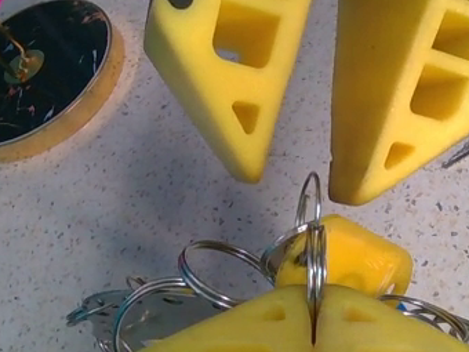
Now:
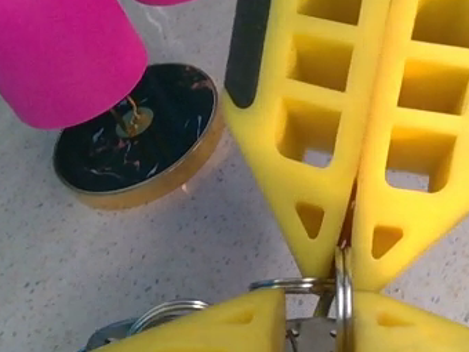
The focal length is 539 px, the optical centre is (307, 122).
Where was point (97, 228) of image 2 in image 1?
out of view
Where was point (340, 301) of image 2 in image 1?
on the gripper
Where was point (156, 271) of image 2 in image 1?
[67, 216]
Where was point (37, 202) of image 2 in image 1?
out of view
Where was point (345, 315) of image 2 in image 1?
on the gripper
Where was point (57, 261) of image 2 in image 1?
out of view
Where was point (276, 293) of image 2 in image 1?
on the gripper
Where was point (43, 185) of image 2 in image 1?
out of view
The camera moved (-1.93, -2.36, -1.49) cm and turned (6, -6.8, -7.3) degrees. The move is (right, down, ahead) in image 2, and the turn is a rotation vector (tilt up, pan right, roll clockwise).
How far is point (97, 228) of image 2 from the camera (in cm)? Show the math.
Same point in image 1: out of view, so can't triangulate
Estimated depth: about 42.7 cm
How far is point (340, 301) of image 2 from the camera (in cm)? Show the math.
Same point in image 1: it moves with the camera, so can't triangulate
Estimated depth: about 8.5 cm
